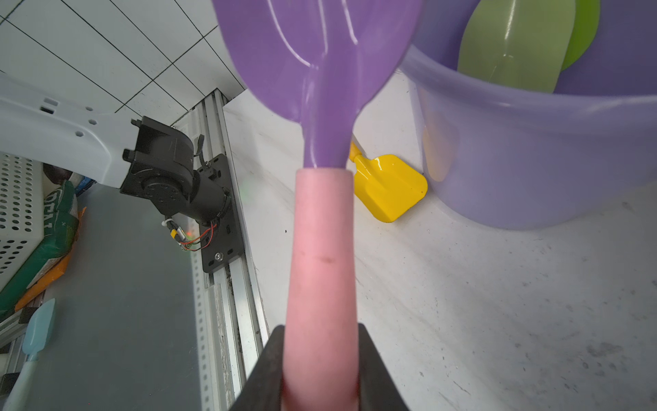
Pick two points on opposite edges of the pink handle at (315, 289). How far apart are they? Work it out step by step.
True size: about 1.8 cm
Opposite edges: (289, 289), (355, 290)
Size in pixels = sqrt((355 - 289)^2 + (290 - 289)^2) = 66 px
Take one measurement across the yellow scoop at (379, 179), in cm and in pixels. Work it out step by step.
True size: about 6.9 cm
Opposite edges: (363, 203), (396, 157)
Size in pixels = sqrt((396 - 363)^2 + (203 - 157)^2) = 57 px
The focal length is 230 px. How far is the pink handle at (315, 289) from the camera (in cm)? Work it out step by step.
Distance = focal length * true size / size in pixels = 230 * 1.8 / 66 = 6.3 cm
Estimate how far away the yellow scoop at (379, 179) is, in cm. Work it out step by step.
Distance = focal length * true size / size in pixels = 230 * 6.9 / 57 = 27.8 cm
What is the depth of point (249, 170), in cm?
39.8
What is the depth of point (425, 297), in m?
0.229
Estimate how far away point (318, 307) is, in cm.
6.0
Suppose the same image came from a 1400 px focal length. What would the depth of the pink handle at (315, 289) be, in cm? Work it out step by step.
Distance = focal length * true size / size in pixels = 1400 * 1.8 / 66 = 38.2 cm
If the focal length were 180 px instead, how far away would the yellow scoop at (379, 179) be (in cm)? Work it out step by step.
Distance = focal length * true size / size in pixels = 180 * 6.9 / 57 = 21.8 cm
